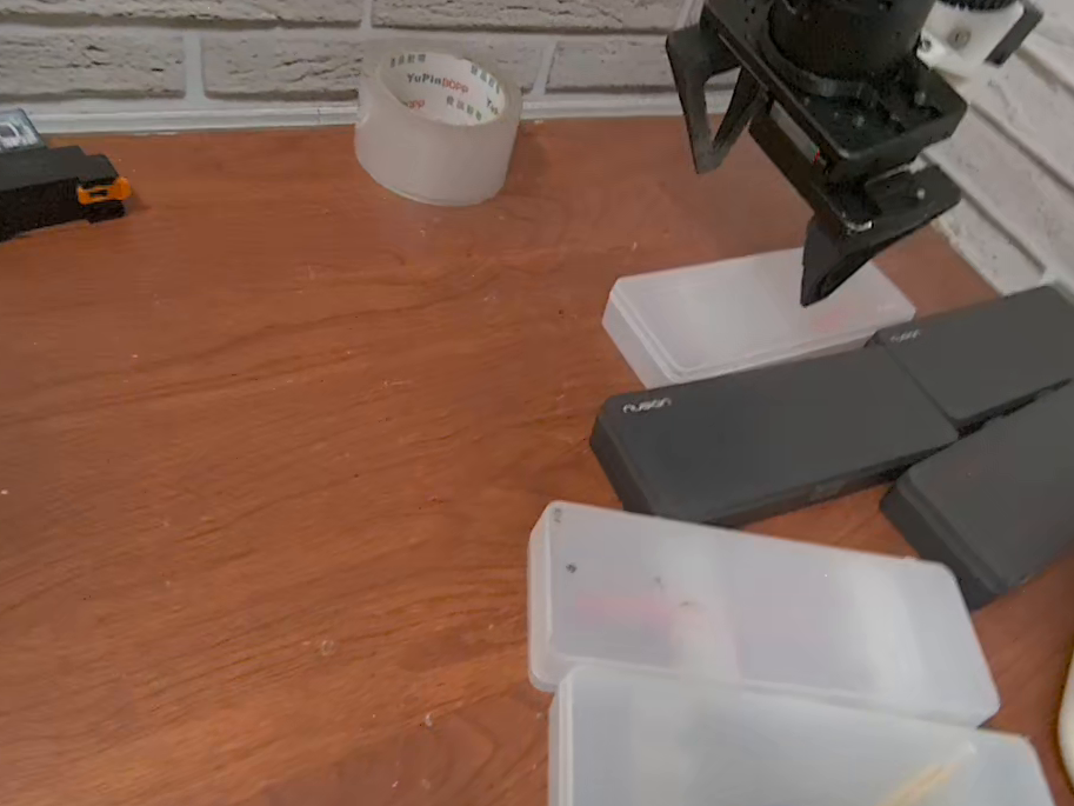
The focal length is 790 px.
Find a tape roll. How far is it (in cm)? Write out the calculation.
Location: (444, 166)
Opposite edges: (358, 110), (513, 144)
Size in pixels = sqrt((513 - 358)^2 + (144 - 110)^2) = 159 px
Actual size: about 9.1 cm
Depth = focal length * actual size / size in pixels = 790 * 9.1 / 159 = 45.2 cm
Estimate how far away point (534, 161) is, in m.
0.525
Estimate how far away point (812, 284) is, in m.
0.358
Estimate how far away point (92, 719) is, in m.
0.260
